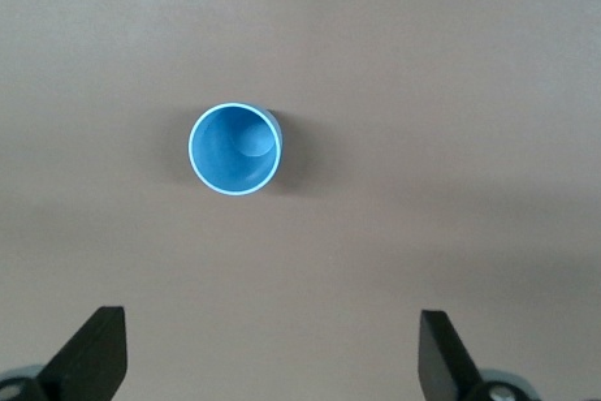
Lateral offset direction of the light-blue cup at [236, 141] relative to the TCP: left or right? To reach the light-blue cup at [236, 141], the hand has to go left.
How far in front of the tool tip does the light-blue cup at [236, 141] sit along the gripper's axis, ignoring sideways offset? Measured along the approach axis, the fingertips are short of the light-blue cup at [236, 141] by 37.0 centimeters.
